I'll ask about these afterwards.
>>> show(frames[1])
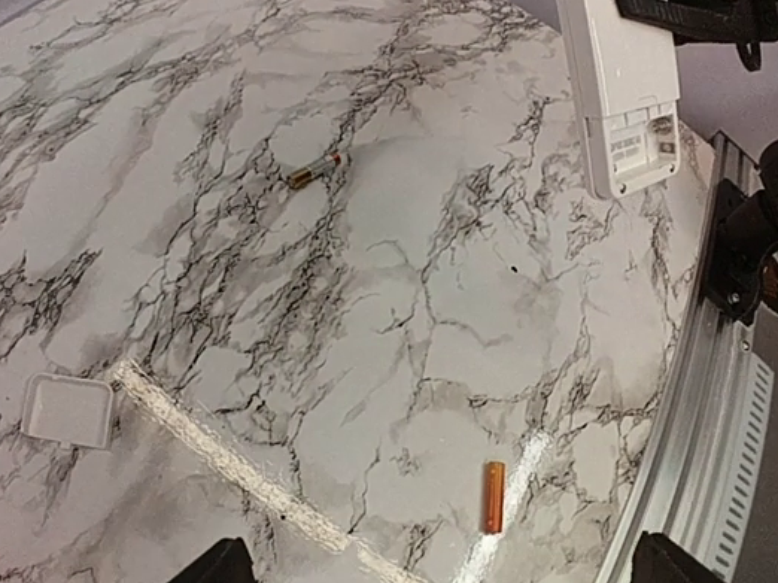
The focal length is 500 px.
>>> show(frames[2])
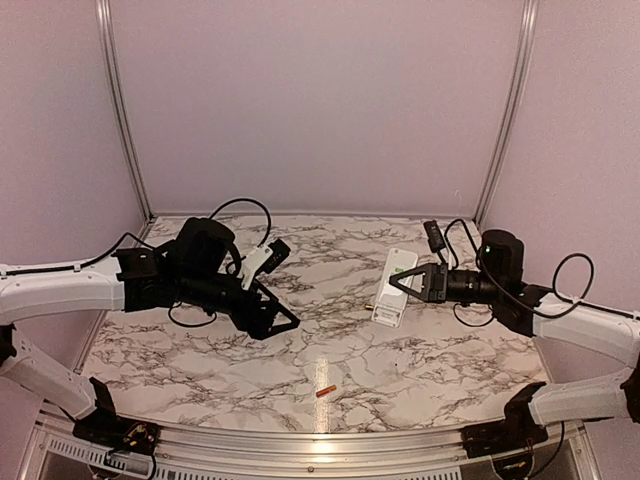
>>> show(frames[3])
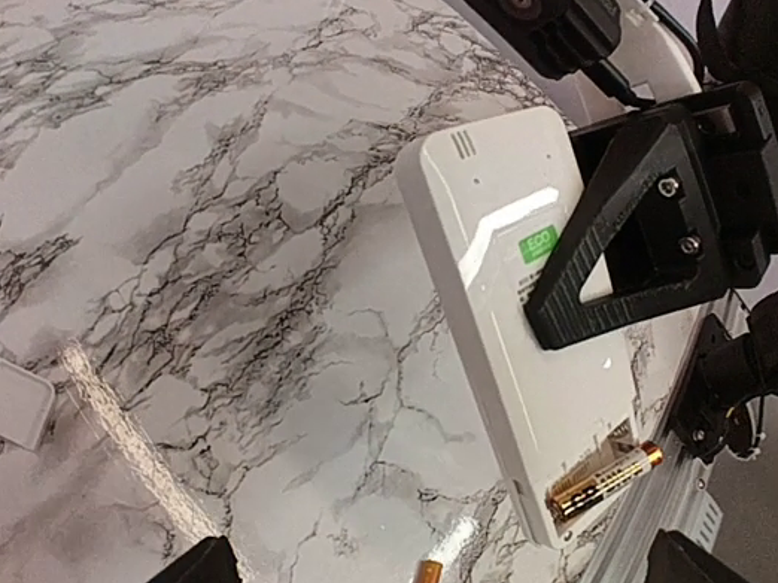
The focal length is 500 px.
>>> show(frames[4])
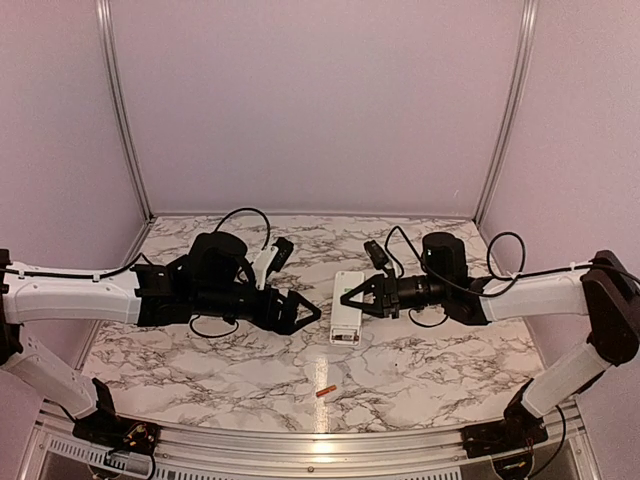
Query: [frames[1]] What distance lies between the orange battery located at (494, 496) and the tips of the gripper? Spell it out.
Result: Twenty centimetres.
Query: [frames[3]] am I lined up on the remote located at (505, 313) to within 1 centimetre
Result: No.
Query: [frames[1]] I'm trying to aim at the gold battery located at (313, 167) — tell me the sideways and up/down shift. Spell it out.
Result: Nine centimetres left; four centimetres up.
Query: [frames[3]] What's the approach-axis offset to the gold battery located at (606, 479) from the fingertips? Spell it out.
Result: Six centimetres.
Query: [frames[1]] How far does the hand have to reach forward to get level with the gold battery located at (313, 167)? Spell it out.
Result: Twenty-nine centimetres.
